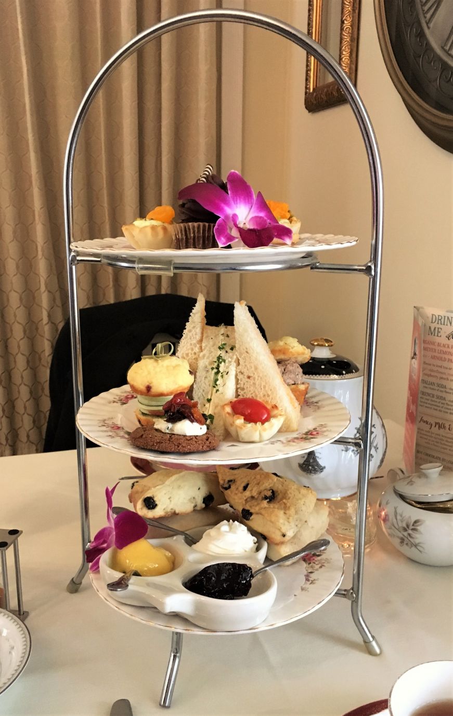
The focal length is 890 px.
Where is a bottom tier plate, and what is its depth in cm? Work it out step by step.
Position in the image: (281, 610)
Edge pixels: (111, 606), (341, 581)
Apparent size = √((341 - 111)² + (606 - 581)²) = 231 px
Physical size ≈ 17.8 cm
Depth = focal length × physical size / apparent size = 890 × 17.8 / 231 = 68.6 cm
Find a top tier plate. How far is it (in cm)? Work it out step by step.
Position in the image: (210, 255)
Edge pixels: (77, 255), (356, 242)
Apparent size = √((356 - 77)² + (255 - 242)²) = 279 px
Physical size ≈ 20.2 cm
Depth = focal length × physical size / apparent size = 890 × 20.2 / 279 = 64.4 cm
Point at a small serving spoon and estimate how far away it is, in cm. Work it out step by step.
Position in the image: (238, 574)
Edge pixels: (185, 589), (329, 544)
Apparent size = √((329 - 185)² + (589 - 544)²) = 151 px
Physical size ≈ 11.0 cm
Depth = focal length × physical size / apparent size = 890 × 11.0 / 151 = 64.8 cm
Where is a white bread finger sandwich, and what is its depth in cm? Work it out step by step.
Position in the image: (260, 369)
Edge pixels: (234, 304), (289, 431)
Apparent size = √((289 - 234)² + (431 - 304)²) = 138 px
Physical size ≈ 11.2 cm
Depth = focal length × physical size / apparent size = 890 × 11.2 / 138 = 72.2 cm
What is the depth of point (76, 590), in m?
0.784
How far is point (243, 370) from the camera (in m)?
0.724
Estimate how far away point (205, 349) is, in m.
0.747
